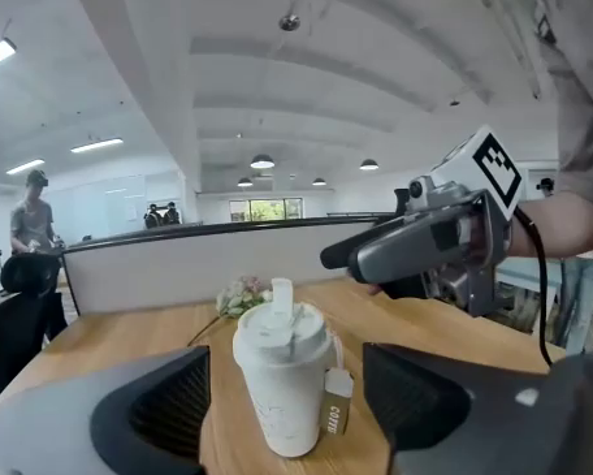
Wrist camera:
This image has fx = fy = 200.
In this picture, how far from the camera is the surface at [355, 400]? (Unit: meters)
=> 0.24
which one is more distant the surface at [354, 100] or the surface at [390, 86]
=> surface at [354, 100]
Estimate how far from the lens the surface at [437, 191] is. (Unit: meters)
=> 0.16
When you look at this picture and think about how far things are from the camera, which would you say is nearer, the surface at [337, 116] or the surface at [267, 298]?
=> surface at [267, 298]
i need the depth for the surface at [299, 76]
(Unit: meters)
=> 3.25
